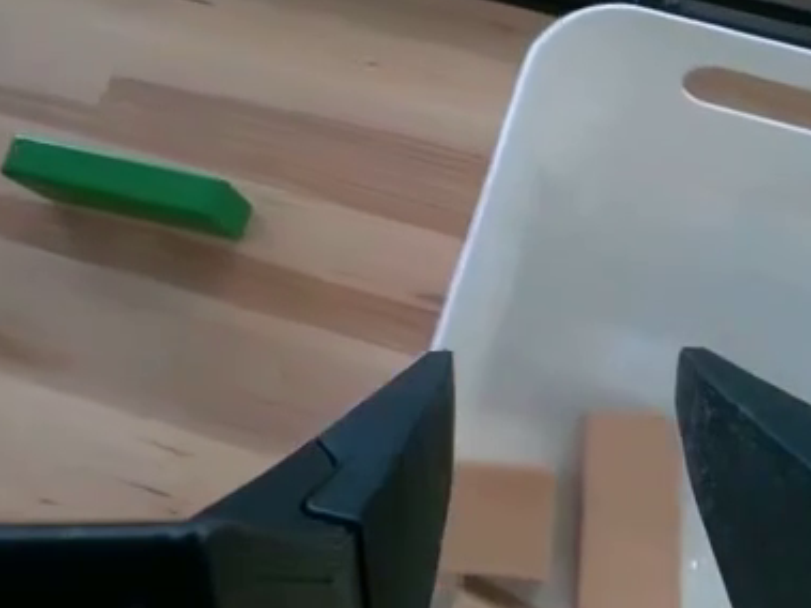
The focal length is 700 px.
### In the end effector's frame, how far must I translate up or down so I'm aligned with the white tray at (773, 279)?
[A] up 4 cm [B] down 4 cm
[B]

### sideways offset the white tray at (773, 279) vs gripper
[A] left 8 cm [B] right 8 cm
[B]

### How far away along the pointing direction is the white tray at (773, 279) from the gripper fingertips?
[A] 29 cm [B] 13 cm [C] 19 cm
[B]

